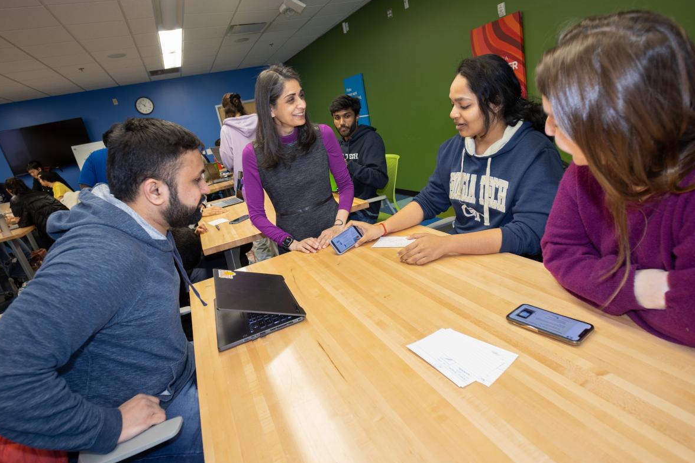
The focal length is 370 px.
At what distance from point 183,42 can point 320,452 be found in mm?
6847

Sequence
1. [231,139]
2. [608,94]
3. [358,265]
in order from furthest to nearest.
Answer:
[231,139] → [358,265] → [608,94]

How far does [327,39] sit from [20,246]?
5917mm

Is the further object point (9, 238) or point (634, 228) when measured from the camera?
point (9, 238)

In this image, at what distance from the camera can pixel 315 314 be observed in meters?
1.12

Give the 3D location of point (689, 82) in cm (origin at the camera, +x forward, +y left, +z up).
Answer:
(61, -57, 25)

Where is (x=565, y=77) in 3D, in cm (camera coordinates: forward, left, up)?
(69, -41, 29)

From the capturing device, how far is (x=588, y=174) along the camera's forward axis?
0.95m

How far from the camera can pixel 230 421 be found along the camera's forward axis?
2.50 ft

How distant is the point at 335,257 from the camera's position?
1.55 meters

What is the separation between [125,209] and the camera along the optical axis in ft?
3.29

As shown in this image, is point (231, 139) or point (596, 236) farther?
point (231, 139)

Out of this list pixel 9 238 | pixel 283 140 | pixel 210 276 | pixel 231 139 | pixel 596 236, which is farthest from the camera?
pixel 9 238

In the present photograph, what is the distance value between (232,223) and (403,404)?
218cm

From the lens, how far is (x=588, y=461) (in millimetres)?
551

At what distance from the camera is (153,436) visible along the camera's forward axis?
82cm

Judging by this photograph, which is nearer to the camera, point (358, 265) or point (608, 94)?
point (608, 94)

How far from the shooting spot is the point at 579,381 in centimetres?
70

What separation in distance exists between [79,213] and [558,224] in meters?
1.27

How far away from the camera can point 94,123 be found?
8382 millimetres

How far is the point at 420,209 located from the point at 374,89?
4977 millimetres

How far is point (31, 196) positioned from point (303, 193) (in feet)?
14.1

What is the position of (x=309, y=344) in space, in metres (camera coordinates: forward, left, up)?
(0.97, 0.10, -0.30)
